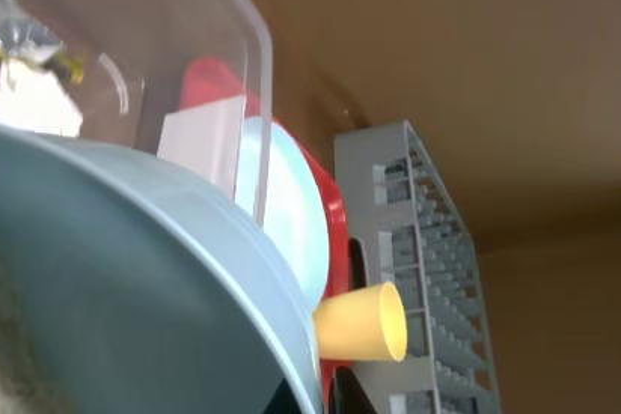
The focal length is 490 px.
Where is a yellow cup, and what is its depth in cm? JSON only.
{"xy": [359, 318], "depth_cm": 44.4}
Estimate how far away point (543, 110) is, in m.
0.755
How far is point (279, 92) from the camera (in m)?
0.546
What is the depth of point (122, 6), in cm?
30.0
